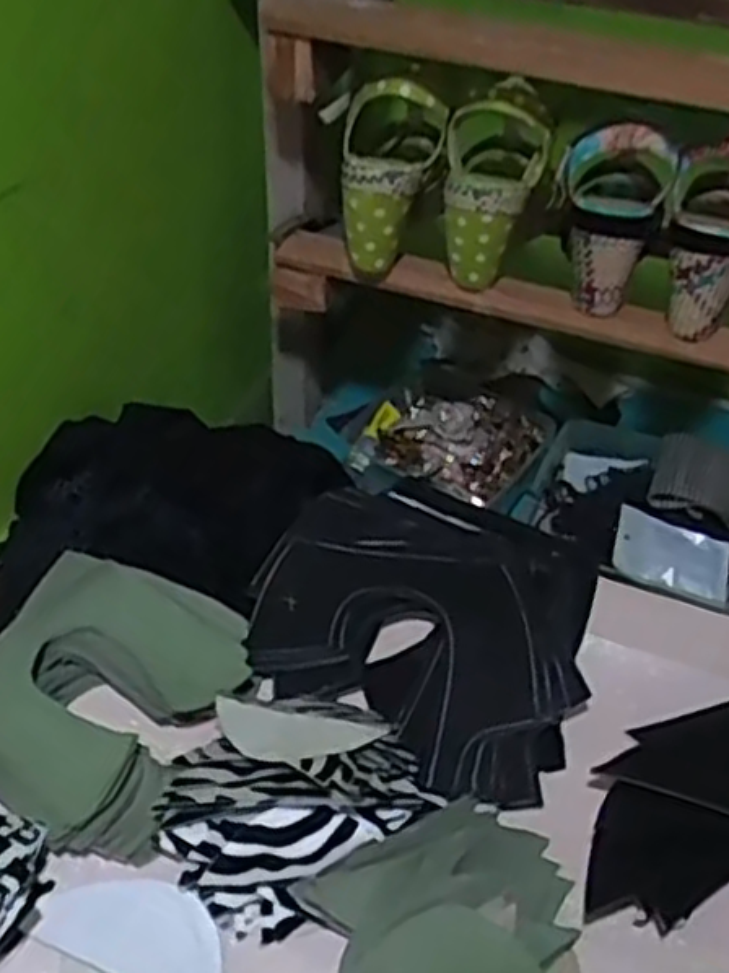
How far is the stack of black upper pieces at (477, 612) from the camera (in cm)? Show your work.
Edges: (258, 571), (586, 702)
True size ≈ 23.4 cm
Size in the image = √((586 - 258)² + (702 - 571)²) = 353 px
Focal length ≈ 1040 px
Depth = focal length · true size / size in the image = 1040 · 23.4 / 353 = 68.9 cm
